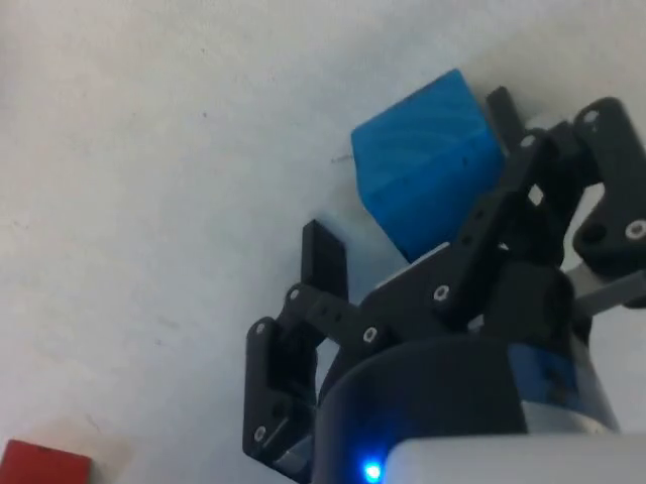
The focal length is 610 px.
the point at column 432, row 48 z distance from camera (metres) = 0.231
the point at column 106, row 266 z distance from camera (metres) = 0.289
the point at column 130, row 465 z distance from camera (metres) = 0.394
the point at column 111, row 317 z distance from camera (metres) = 0.310
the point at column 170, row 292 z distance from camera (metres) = 0.301
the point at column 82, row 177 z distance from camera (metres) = 0.258
